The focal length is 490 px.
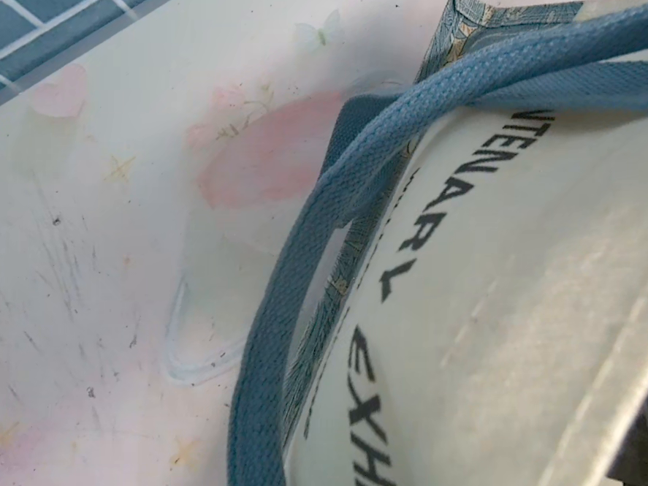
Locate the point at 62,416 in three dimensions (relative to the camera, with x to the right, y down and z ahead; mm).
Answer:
(-177, 115, 429)

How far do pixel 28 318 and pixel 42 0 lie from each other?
251 millimetres

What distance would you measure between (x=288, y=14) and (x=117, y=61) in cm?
15.4

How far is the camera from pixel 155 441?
40.3 cm

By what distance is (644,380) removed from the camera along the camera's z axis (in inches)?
2.46

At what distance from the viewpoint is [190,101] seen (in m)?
0.461

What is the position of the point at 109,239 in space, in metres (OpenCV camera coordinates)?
(-0.160, -0.005, 0.454)

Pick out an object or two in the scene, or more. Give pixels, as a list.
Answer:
- blue handle (303,226)

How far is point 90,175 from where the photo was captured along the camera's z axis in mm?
474

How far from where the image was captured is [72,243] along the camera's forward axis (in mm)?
464

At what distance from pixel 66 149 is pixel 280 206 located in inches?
7.80

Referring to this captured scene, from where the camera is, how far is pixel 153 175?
455mm

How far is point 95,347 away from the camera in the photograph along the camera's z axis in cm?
43.5

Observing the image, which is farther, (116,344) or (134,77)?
(134,77)

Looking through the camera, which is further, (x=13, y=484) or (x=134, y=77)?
(x=134, y=77)

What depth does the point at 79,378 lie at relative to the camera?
43.3cm

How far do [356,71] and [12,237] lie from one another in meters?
0.304
